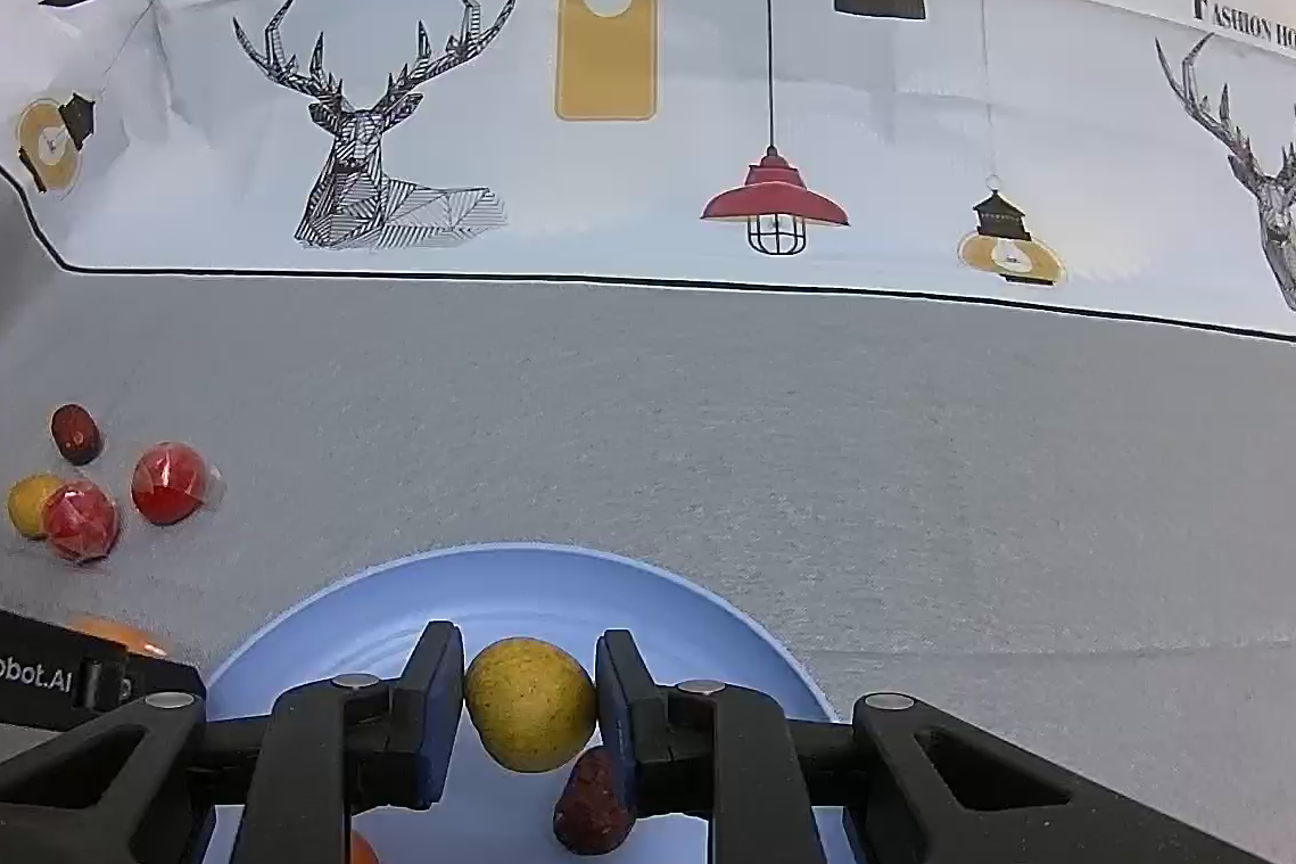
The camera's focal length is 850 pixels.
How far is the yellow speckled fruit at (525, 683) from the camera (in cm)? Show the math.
True size: about 2.2 cm
Edge pixels: (509, 638), (555, 767)
Apparent size = sqrt((555 - 509)^2 + (767 - 638)^2) = 137 px
Distance = focal length * true size / apparent size = 850 * 2.2 / 137 = 13.6 cm
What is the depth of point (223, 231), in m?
0.485
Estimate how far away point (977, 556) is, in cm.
28.0
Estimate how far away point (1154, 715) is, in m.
0.220
